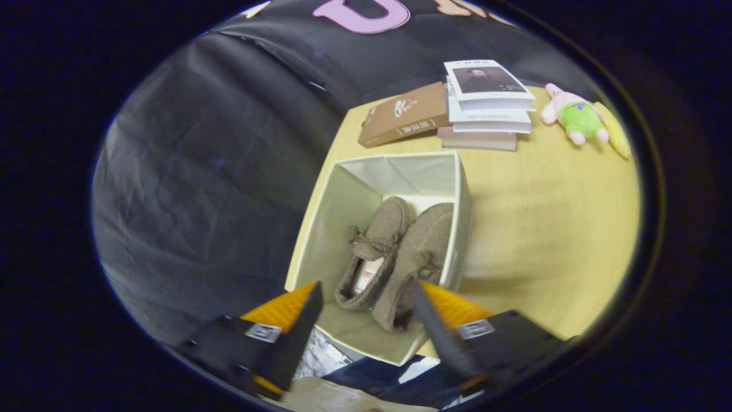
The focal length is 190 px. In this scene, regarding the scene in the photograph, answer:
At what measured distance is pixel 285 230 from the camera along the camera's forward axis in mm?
723

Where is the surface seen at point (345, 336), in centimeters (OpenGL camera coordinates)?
(-3.1, -17.6, -18.4)

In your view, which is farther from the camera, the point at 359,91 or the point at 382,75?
the point at 359,91

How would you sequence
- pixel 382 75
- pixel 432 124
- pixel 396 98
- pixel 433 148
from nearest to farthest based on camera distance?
pixel 432 124
pixel 433 148
pixel 396 98
pixel 382 75

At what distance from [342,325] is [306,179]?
2.344 feet

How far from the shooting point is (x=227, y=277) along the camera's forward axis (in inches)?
20.54

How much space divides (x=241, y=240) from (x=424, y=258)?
0.657 m

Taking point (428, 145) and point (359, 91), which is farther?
point (359, 91)

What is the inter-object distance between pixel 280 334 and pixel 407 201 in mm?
342

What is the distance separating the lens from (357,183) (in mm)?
346

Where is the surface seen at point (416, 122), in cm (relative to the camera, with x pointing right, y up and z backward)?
(10.4, 23.9, -37.5)

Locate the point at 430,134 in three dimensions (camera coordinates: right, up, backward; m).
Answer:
(0.154, 0.231, -0.427)

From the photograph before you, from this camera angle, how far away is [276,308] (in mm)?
95

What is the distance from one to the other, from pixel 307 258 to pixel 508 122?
0.454 m

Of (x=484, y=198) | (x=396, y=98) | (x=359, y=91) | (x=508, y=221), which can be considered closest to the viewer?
(x=508, y=221)

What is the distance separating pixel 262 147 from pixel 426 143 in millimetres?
595

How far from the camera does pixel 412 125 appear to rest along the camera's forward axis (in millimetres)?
386

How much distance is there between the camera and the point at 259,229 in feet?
2.074

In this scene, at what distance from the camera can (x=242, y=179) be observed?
56.3 centimetres

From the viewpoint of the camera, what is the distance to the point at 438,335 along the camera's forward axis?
0.076m

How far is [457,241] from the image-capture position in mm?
168

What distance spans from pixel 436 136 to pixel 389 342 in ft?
1.598

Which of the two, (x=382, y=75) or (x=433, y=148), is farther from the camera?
(x=382, y=75)
